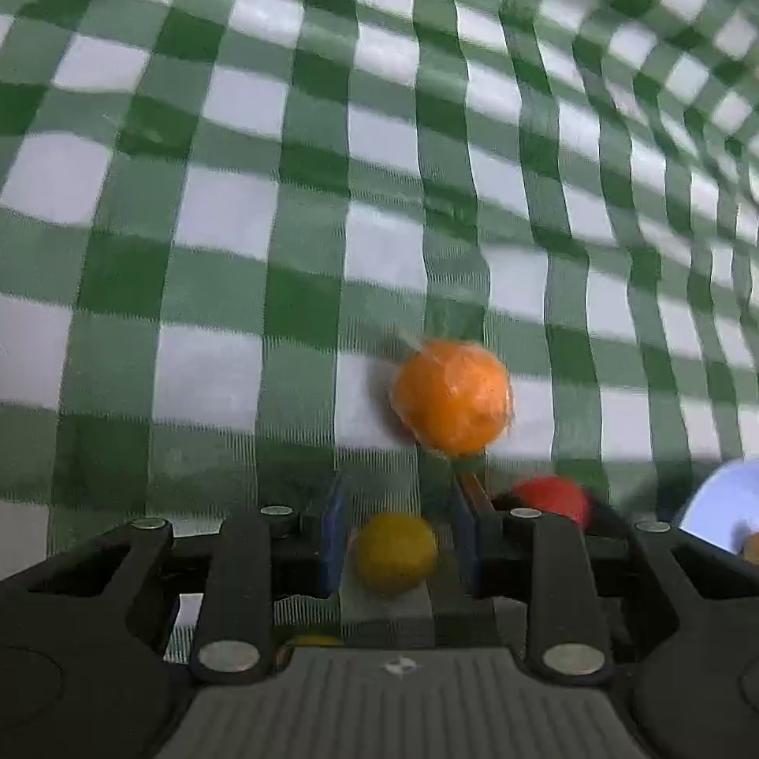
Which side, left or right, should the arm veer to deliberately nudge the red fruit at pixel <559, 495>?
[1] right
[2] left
[1] right
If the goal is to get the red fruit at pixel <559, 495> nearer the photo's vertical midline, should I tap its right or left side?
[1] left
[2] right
[2] right
